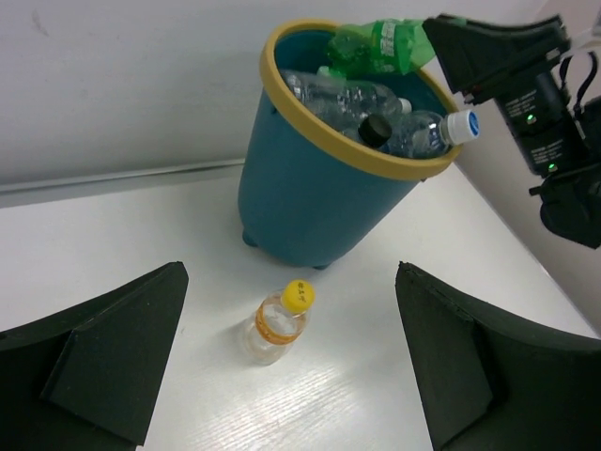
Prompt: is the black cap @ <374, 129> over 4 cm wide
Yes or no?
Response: no

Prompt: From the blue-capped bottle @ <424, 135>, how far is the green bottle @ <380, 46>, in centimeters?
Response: 14.2 cm

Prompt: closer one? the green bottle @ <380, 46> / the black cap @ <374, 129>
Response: the black cap

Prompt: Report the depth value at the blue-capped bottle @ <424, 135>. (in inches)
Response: 14.7 in

